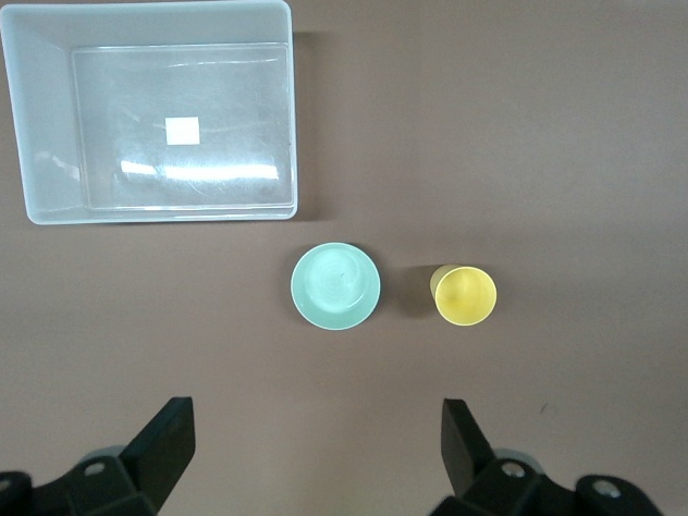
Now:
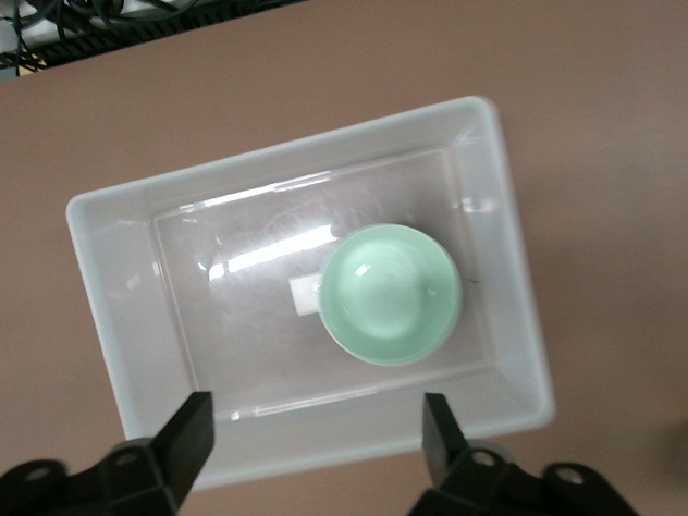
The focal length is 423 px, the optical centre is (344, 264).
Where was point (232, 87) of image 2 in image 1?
out of view
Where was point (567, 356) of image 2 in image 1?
[346, 209]
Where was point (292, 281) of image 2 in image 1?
[167, 120]
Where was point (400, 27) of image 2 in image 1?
out of view
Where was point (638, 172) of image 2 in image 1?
[412, 92]
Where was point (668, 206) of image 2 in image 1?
[428, 119]
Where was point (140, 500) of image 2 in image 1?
on the gripper
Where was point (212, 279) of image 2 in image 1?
[111, 108]
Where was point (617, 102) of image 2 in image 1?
[407, 41]
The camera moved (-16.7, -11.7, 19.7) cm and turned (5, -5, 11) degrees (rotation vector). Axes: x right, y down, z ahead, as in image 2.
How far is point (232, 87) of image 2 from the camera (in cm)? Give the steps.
Match in image 1: out of view, so can't triangulate
Estimated depth: about 39.8 cm
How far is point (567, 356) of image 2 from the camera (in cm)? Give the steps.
Match in image 1: (346, 209)
Lens distortion: small
Without the rotation = (346, 209) rotated by (-5, 5, -11) degrees = (376, 243)
Parallax in x = 376 - 567 = -191 px
Pixels from centre = 376 - 344 = 32 px
Depth = (focal length * move right - pixels from centre * move ahead) / parallax = (423 * (-16.7) - 32 * 19.7) / (-191) = (-7064.1 - 630.4) / (-191) = -7694.5 / (-191) = 40.3 cm
